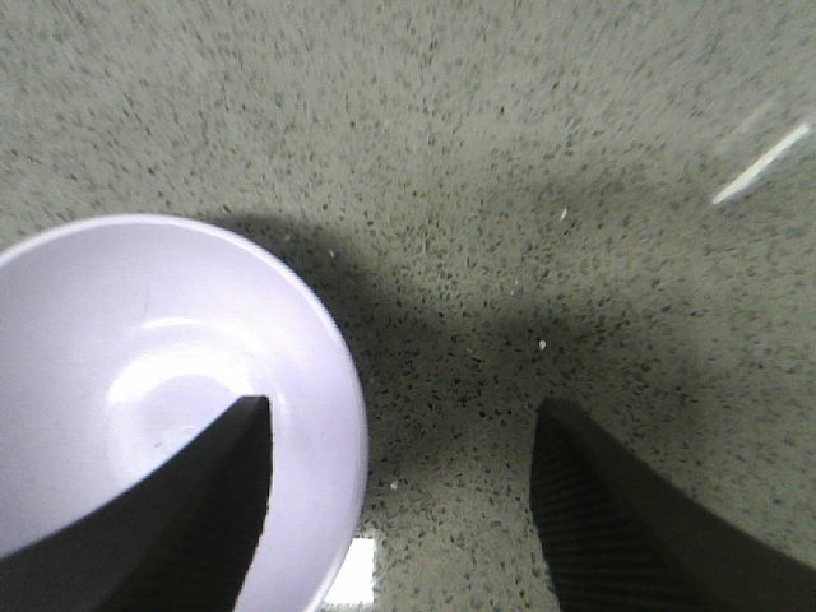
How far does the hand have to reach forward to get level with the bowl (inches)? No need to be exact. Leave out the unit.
4
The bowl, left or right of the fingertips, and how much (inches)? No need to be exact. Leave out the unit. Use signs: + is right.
-4
